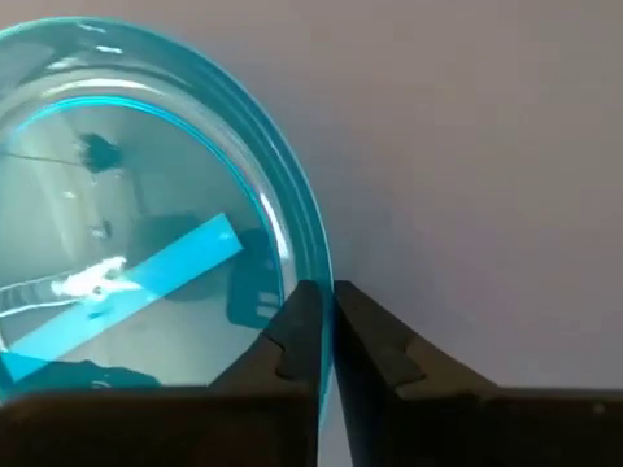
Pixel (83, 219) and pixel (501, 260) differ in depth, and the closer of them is pixel (501, 260).
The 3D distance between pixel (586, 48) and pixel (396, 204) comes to 5.2 centimeters.
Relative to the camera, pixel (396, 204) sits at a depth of 10.7 centimeters.
